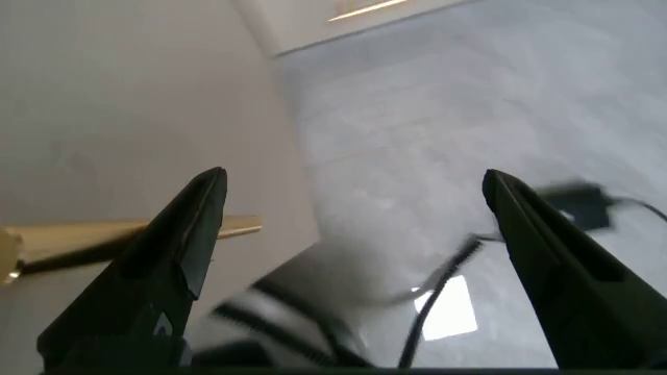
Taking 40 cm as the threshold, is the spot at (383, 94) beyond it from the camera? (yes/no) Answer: Yes.
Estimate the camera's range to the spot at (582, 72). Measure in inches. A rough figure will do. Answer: 29 in.
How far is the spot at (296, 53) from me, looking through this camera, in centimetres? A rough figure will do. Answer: 79 cm.
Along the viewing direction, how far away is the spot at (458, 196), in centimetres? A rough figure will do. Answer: 74 cm.
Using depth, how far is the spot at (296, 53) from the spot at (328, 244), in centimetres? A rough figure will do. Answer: 44 cm.
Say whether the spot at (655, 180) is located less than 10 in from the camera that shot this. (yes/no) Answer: No.
